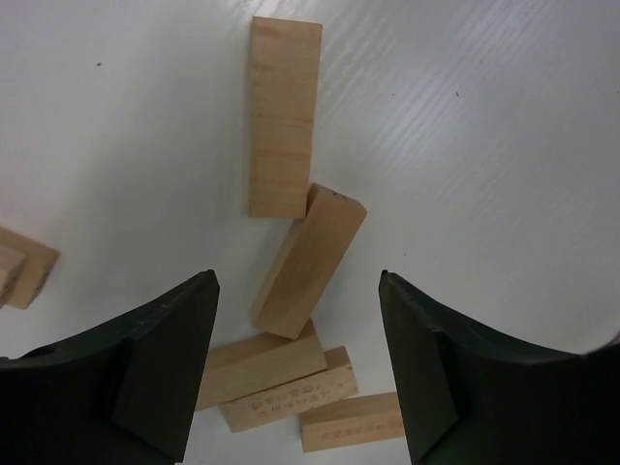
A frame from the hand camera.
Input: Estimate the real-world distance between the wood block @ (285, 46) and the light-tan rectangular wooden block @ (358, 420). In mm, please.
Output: 202 millimeters
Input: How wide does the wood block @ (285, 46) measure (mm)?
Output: 24 millimeters
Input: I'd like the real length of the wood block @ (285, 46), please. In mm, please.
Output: 75 millimeters
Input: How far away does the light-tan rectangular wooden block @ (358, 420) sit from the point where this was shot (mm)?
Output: 224 millimeters
